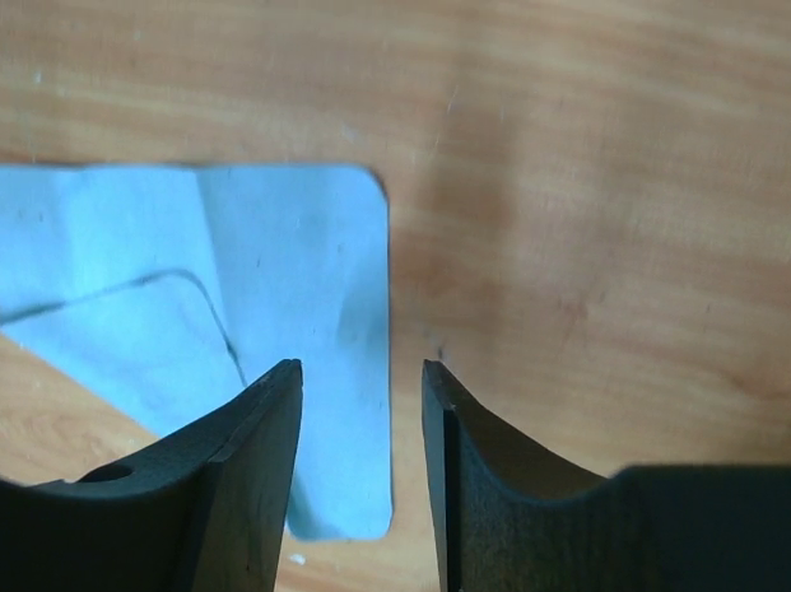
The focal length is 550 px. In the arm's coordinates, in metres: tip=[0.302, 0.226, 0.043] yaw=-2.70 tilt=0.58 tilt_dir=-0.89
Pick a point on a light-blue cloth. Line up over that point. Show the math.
Light-blue cloth: at (182, 274)
Spot straight below the gripper: (375, 340)
Error right in the image ~ -0.063 m
Error up in the image ~ 0.020 m
Image right, in the arm's axes = (cos(yaw), sin(yaw)) = (cos(-2.70), sin(-2.70)) = (-0.904, -0.427)
Image up, in the arm's axes = (-sin(yaw), cos(yaw)) = (0.427, -0.904)
Move = error right * image right + error up * image up = -0.063 * (-0.904, -0.427) + 0.020 * (0.427, -0.904) = (0.065, 0.009) m
Goal = tip + move = (0.302, 0.226) + (0.065, 0.009) = (0.367, 0.235) m
Length of the move = sqrt(0.065**2 + 0.009**2) = 0.066 m
Lined up before moving (within 0.02 m)? 0.066 >= 0.02, so no
